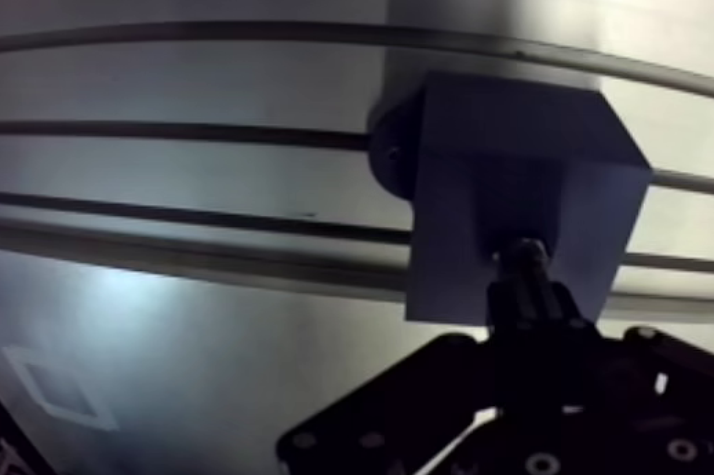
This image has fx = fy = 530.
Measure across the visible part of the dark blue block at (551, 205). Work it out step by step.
Actual size ≈ 7.4 cm
Endpoints: (413, 195), (637, 212)
Size in pixels = √((637 - 413)² + (212 - 195)²) = 225 px
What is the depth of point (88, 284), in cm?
27.4
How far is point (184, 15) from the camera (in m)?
0.194
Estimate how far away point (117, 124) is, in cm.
23.1
